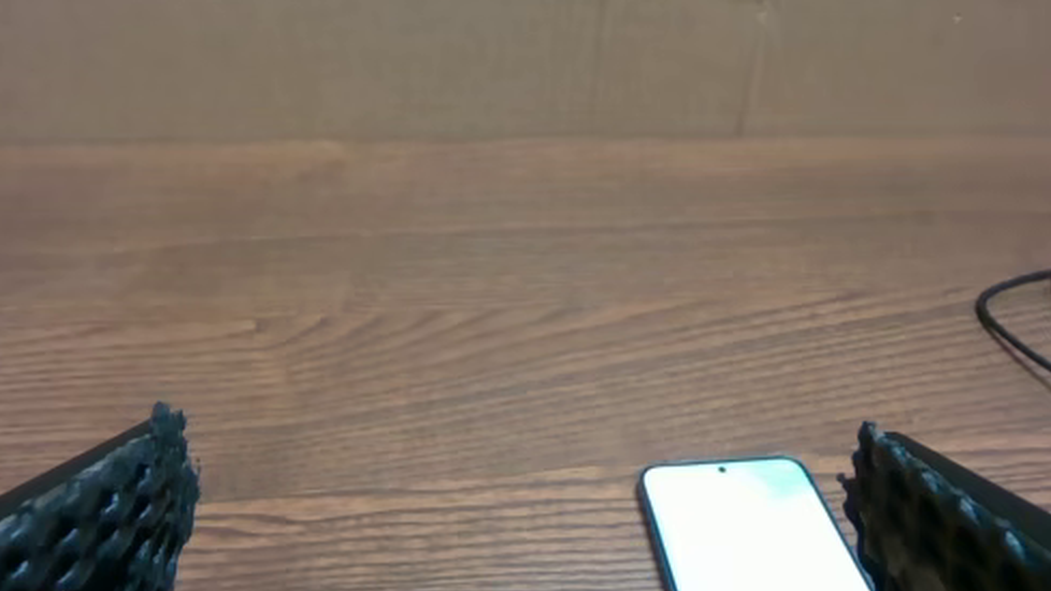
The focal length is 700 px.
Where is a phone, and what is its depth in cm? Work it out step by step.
Pixel: (749, 542)
Opposite edges: (652, 527), (837, 527)
Apparent size = 837 - 652 = 185 px
Physical size ≈ 7.5 cm
Distance = focal length · physical size / apparent size = 700 · 7.5 / 185 = 28.4 cm
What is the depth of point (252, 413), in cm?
32.6
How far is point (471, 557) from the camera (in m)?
0.268
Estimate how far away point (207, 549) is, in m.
0.265
